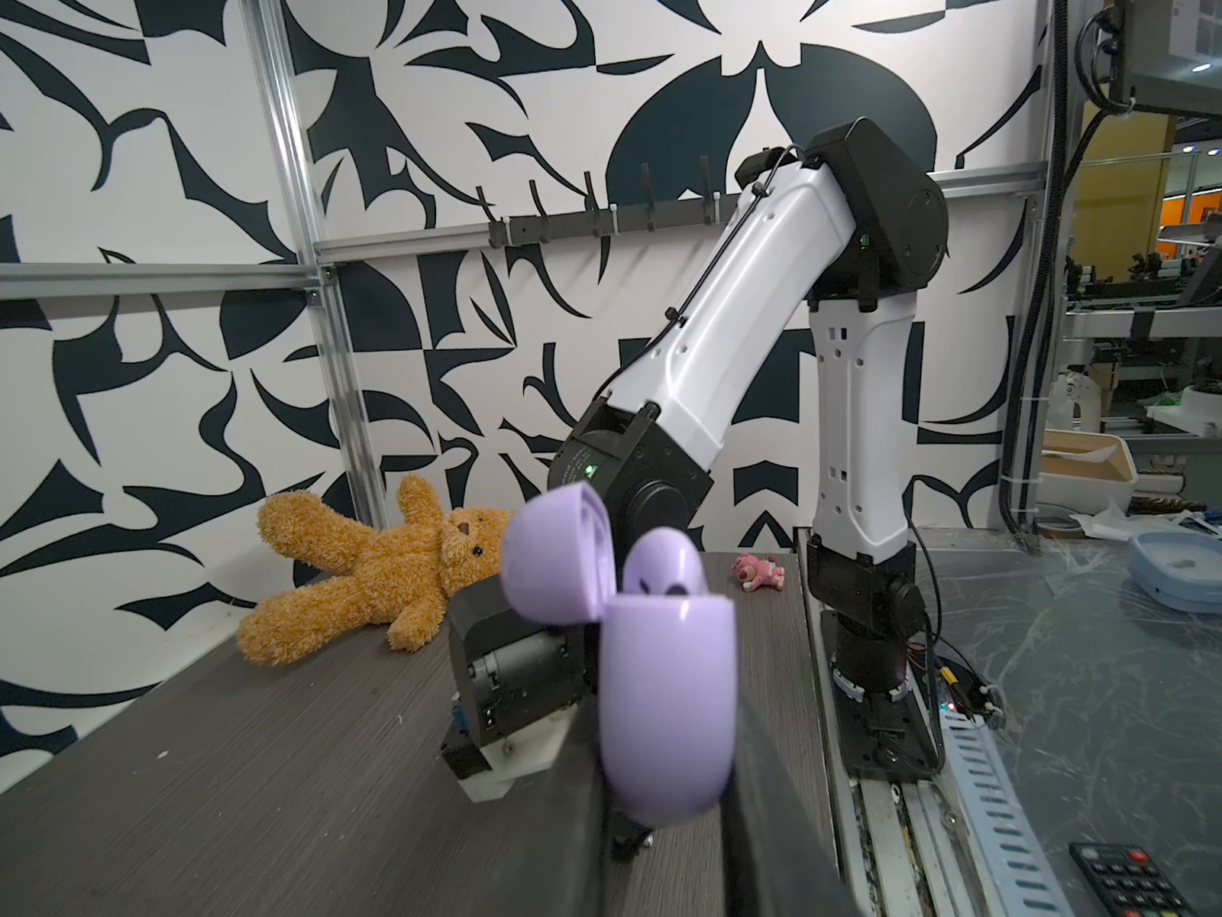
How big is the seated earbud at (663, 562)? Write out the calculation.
Actual size ~ 1.1 cm
Edges: (625, 562), (701, 562)
Apparent size = 701 - 625 = 76 px
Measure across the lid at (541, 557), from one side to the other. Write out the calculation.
Actual size ~ 1.7 cm
Edges: (501, 562), (612, 550)
Apparent size = sqrt((612 - 501)**2 + (562 - 550)**2) = 112 px
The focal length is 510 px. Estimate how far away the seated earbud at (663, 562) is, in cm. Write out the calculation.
Distance from the camera = focal length * actual size / apparent size = 510 * 1.1 / 76 = 7.4 cm
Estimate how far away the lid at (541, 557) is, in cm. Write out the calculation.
Distance from the camera = focal length * actual size / apparent size = 510 * 1.7 / 112 = 7.7 cm
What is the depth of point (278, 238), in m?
0.760
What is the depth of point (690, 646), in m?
0.068
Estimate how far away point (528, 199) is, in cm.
73.1
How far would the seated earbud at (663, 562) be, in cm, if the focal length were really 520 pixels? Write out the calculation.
Distance from the camera = focal length * actual size / apparent size = 520 * 1.1 / 76 = 7.5 cm
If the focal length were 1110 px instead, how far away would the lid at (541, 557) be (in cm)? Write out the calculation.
Distance from the camera = focal length * actual size / apparent size = 1110 * 1.7 / 112 = 16.8 cm
